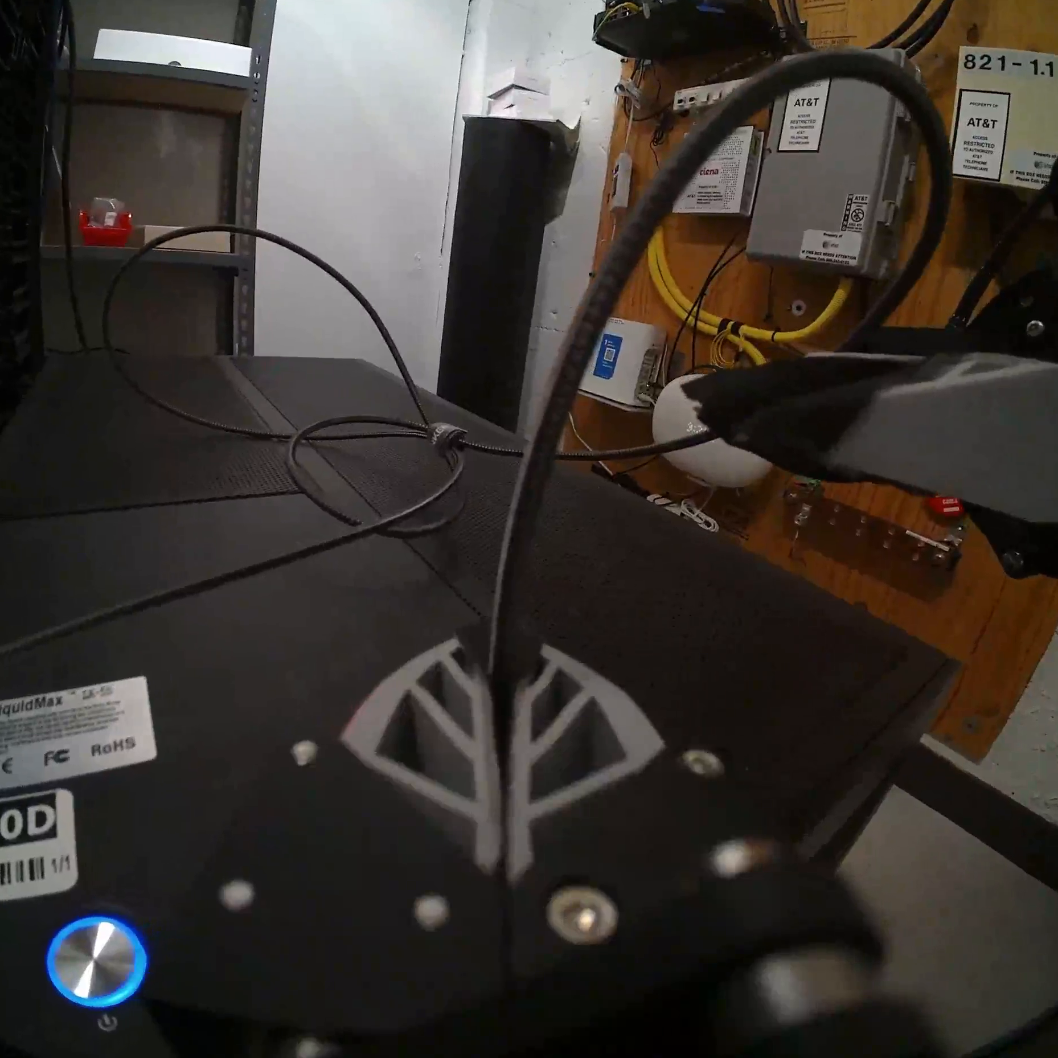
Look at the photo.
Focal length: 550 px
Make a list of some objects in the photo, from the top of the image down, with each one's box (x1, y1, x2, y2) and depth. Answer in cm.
beige wall box: [93, 28, 252, 77]; 89.3 cm
white cardboard box: [486, 65, 550, 98]; 145.6 cm
gray utility box: [746, 79, 918, 279]; 78.9 cm
white cardboard box: [487, 88, 553, 119]; 143.0 cm
black cylinder: [437, 117, 553, 429]; 153.5 cm
beige wall box: [672, 126, 762, 215]; 105.5 cm
red plastic object: [78, 210, 132, 247]; 104.6 cm
beige wall box: [143, 225, 231, 253]; 115.9 cm
yellow cable: [648, 227, 852, 345]; 126.2 cm
white round device: [652, 374, 773, 489]; 106.6 cm

